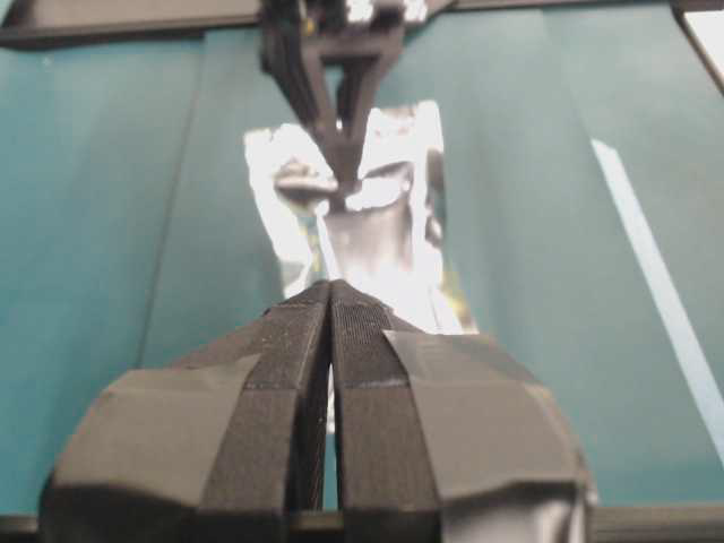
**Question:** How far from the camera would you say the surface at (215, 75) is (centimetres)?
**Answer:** I'd say 67.9 cm.

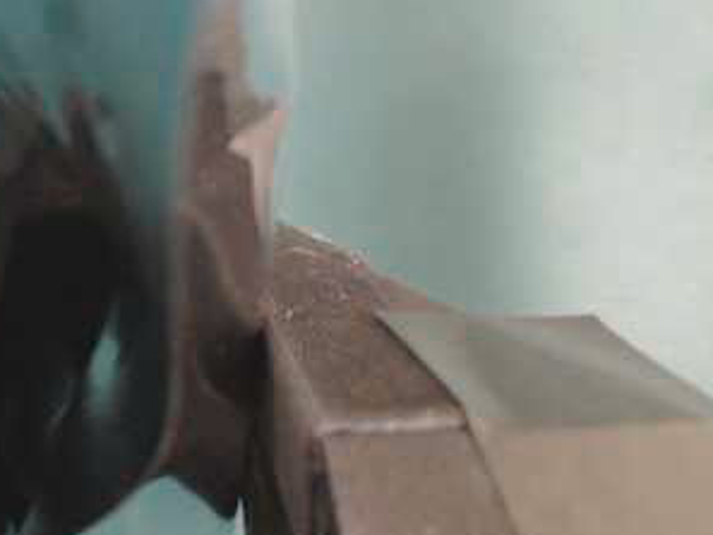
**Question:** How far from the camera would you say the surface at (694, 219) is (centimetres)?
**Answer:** I'd say 23.2 cm.

